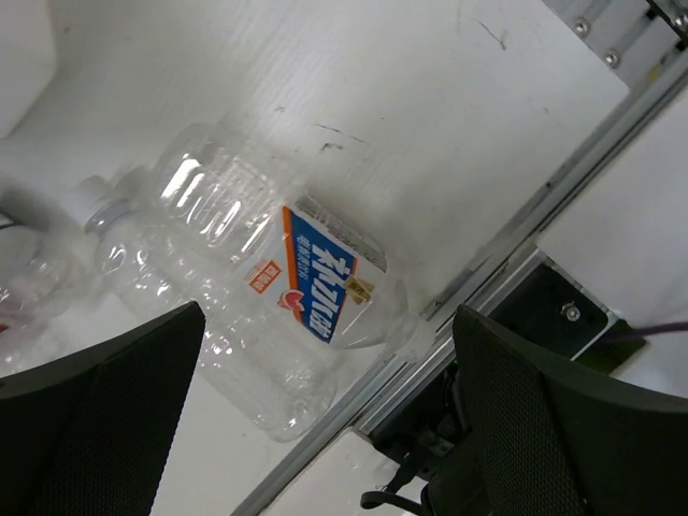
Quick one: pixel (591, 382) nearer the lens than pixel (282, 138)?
Yes
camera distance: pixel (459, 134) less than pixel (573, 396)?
No
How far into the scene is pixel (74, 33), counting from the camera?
257 mm
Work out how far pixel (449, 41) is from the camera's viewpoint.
254 mm
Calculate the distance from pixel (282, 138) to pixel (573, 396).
242 mm
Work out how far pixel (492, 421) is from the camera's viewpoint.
108 mm
